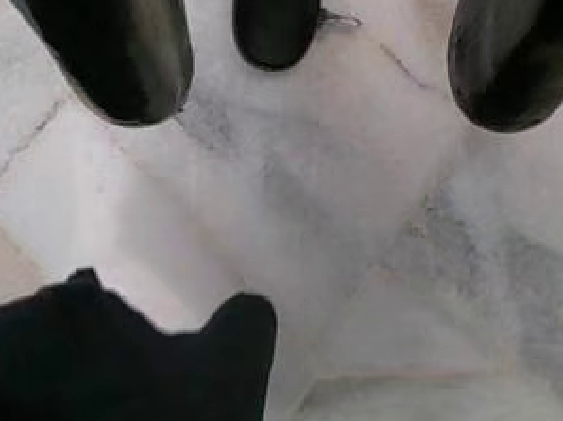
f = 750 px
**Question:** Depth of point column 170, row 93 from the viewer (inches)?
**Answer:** Roughly 3.7 in

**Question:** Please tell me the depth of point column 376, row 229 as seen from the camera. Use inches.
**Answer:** Roughly 25.1 in

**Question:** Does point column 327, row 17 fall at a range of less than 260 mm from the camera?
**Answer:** No

